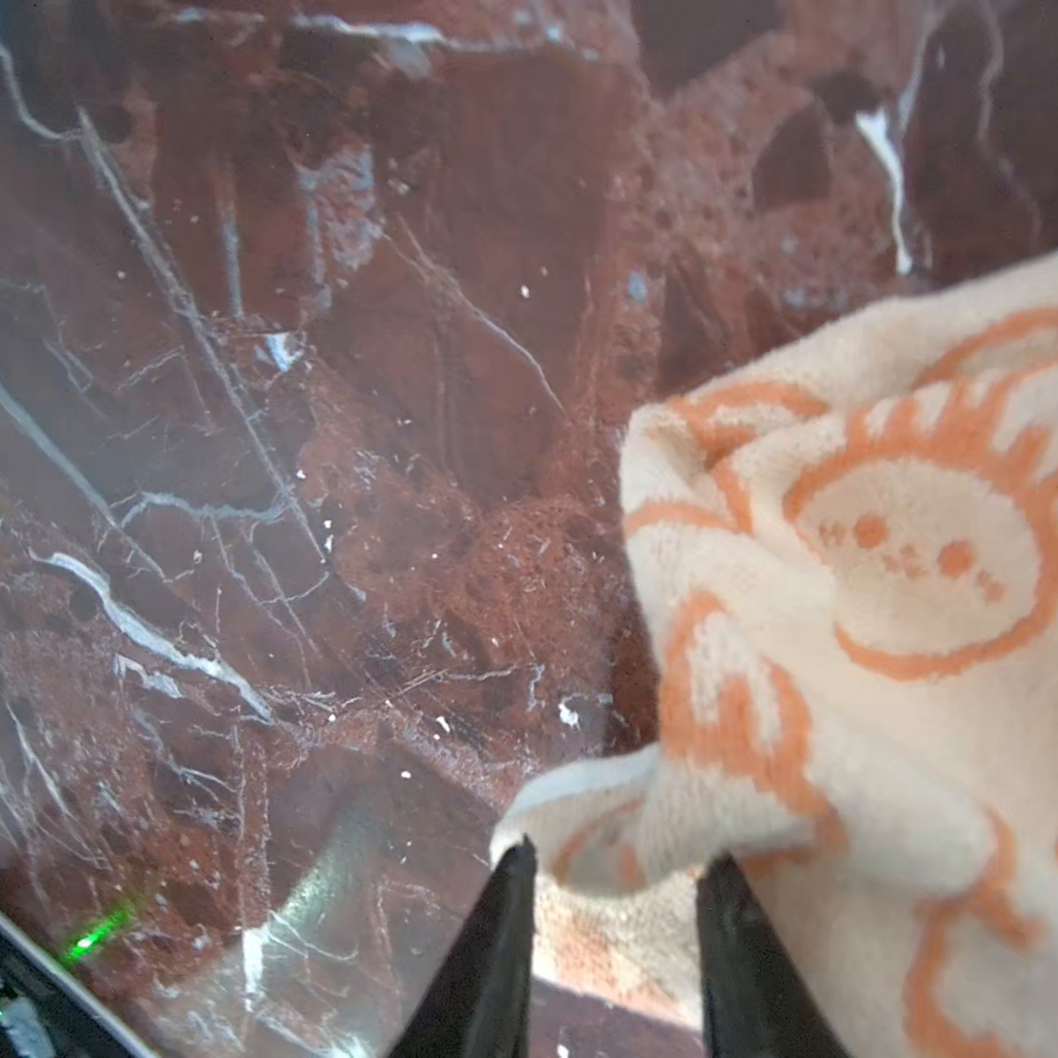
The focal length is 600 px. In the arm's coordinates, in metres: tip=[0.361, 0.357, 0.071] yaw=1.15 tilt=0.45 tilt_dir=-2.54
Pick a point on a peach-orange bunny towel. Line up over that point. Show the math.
Peach-orange bunny towel: at (1056, 545)
Going straight down, the gripper lands at: (607, 862)
Error right in the image ≈ 0.063 m
Error up in the image ≈ 0.047 m
Image right, in the arm's axes = (cos(yaw), sin(yaw)) = (cos(1.15), sin(1.15)) = (0.408, 0.913)
Image up, in the arm's axes = (-sin(yaw), cos(yaw)) = (-0.913, 0.408)
Move = error right · image right + error up · image up = 0.063 · (0.408, 0.913) + 0.047 · (-0.913, 0.408) = (-0.017, 0.077) m
New position = tip + move = (0.361, 0.357) + (-0.017, 0.077) = (0.344, 0.434) m
Length of the move = √((-0.017)² + 0.077²) = 0.079 m
Lined up to begin with (within 0.02 m)? 0.079 ≥ 0.02, so no
